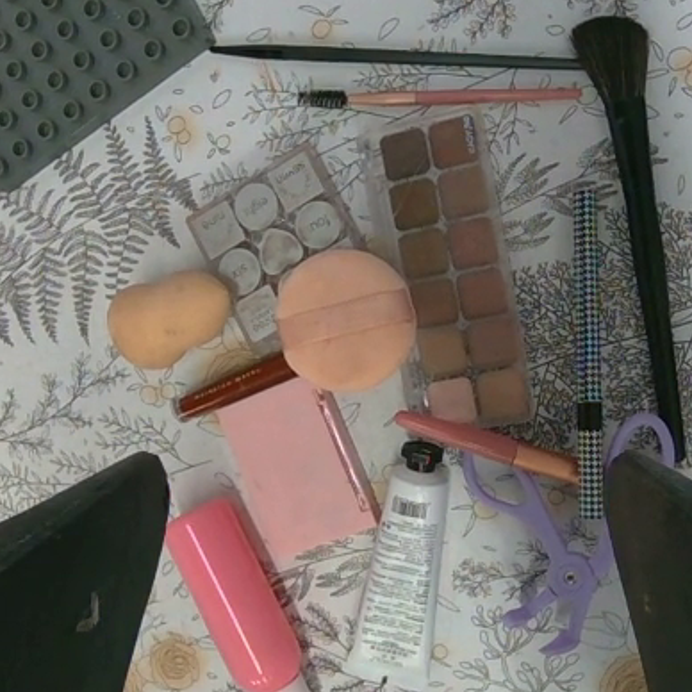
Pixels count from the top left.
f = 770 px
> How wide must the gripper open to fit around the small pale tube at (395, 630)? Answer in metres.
Approximately 0.03 m.
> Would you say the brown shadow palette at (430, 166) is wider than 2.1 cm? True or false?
True.
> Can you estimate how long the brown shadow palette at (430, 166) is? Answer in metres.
Approximately 0.13 m.
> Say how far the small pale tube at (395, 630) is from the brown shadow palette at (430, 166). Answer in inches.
Approximately 8 in.
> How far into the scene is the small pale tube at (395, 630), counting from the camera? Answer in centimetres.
Approximately 34 cm.
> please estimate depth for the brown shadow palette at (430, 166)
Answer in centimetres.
Approximately 32 cm.
